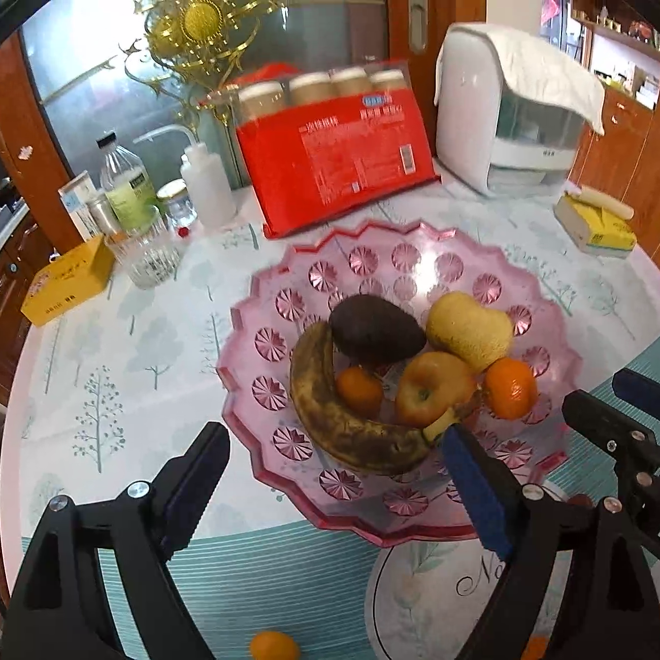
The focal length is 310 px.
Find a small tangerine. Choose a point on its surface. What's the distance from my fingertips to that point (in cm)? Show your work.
Where the fingertips would meet: at (331, 425), depth ~ 13.1 cm
Small tangerine: at (359, 391), depth ~ 22.7 cm
Forward = object depth - fingertip depth = 22.7 - 13.1 = 9.6 cm
Right of the fingertips ~ 2.1 cm
Down from the fingertips ~ 0.0 cm
Distance = sqrt(forward**2 + right**2 + down**2) = sqrt(9.6**2 + 2.1**2 + 0.0**2) = 9.8 cm
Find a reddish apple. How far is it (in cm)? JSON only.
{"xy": [433, 389], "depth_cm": 19.6}
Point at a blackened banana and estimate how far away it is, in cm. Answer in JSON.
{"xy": [329, 422], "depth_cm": 19.7}
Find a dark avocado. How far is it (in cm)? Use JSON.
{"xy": [374, 330], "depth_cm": 24.1}
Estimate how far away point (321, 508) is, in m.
0.15
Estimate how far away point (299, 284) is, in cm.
27.6
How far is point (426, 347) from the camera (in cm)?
25.6
